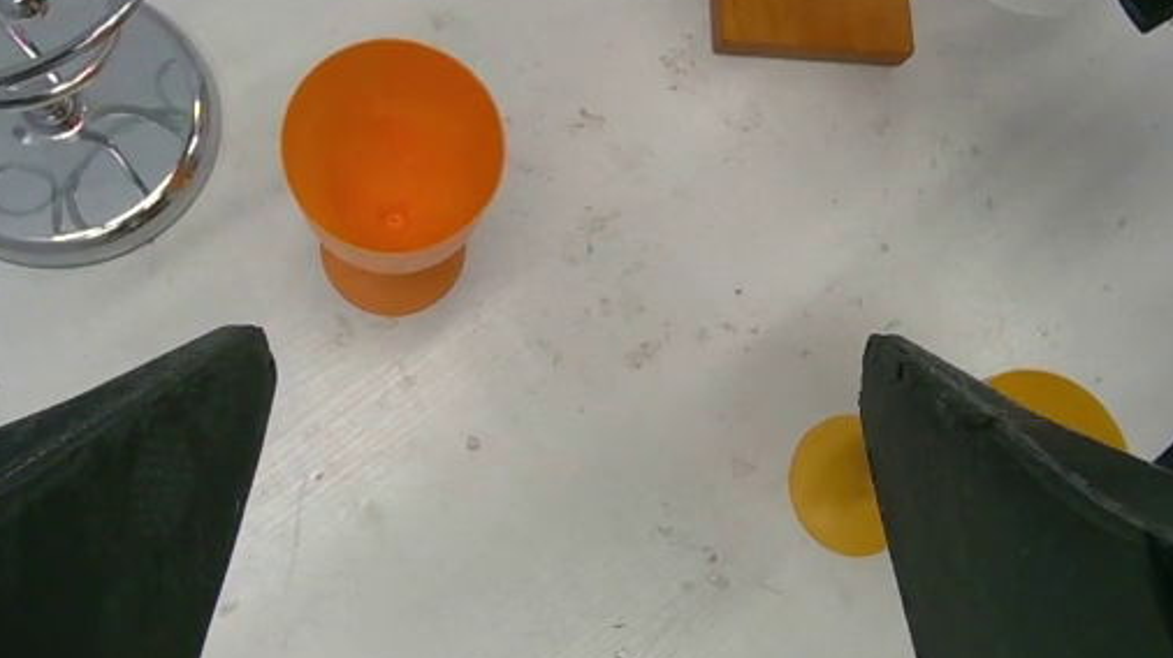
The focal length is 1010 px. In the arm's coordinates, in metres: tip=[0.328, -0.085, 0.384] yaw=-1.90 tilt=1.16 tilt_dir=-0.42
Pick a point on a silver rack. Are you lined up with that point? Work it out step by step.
Silver rack: at (114, 167)
Where the gripper would land, going straight down: (440, 464)
Gap right in the image ≈ -0.167 m
Gap up in the image ≈ 0.139 m
Image right, in the arm's axes = (cos(yaw), sin(yaw)) = (cos(-1.90), sin(-1.90)) = (-0.323, -0.946)
Image up, in the arm's axes = (-sin(yaw), cos(yaw)) = (0.946, -0.323)
Move = gap right * image right + gap up * image up = -0.167 * (-0.323, -0.946) + 0.139 * (0.946, -0.323) = (0.185, 0.113) m
New position = tip + move = (0.328, -0.085) + (0.185, 0.113) = (0.513, 0.028) m
Length of the move = sqrt(0.185^2 + 0.113^2) = 0.217 m
Lined up (within 0.02 m)? 0.217 >= 0.02, so no
